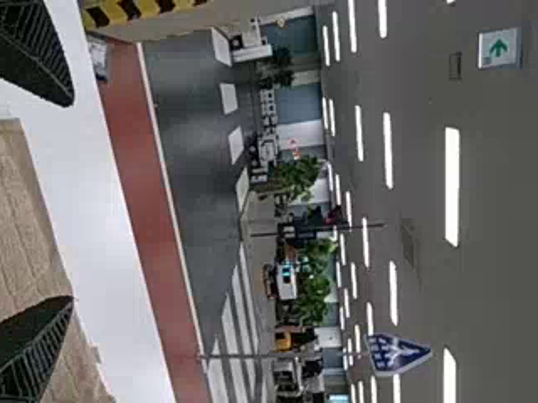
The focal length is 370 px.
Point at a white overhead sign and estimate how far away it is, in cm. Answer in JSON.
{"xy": [485, 42], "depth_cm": 247.8}
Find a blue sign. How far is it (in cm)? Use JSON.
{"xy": [395, 355], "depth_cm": 300.3}
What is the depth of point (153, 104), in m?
3.15
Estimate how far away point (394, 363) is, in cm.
292.8
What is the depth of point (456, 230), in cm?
381.6
